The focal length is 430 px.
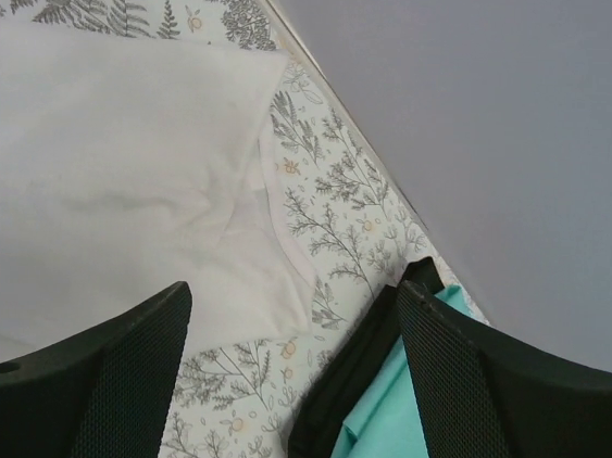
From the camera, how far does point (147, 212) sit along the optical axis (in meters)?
0.285

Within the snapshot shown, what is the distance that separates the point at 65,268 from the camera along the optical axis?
0.255 metres

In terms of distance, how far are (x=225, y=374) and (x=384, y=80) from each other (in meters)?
0.272

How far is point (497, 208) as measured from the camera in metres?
0.401

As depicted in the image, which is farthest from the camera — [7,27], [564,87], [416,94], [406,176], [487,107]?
[406,176]

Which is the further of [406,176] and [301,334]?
[406,176]

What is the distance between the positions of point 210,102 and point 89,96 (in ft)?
0.269

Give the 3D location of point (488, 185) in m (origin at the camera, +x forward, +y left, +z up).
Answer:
(0.386, -0.164, 0.039)

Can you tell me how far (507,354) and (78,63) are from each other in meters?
0.288

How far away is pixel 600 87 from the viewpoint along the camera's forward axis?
27.2 centimetres

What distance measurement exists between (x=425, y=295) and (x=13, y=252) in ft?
0.766

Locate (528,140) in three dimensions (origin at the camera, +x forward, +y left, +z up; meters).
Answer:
(0.329, -0.170, 0.068)

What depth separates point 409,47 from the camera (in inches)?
12.98

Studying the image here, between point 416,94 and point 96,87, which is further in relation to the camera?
point 416,94

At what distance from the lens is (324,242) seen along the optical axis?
0.368 m

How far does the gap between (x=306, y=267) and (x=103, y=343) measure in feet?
0.888

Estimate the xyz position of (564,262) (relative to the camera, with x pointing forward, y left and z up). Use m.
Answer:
(0.401, -0.242, -0.031)

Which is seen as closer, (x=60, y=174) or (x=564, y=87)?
(x=60, y=174)

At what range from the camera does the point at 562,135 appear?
309 mm

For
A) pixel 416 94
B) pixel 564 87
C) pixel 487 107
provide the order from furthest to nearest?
1. pixel 416 94
2. pixel 487 107
3. pixel 564 87

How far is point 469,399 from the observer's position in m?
0.089

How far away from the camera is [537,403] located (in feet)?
0.209

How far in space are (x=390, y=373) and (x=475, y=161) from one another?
0.640ft
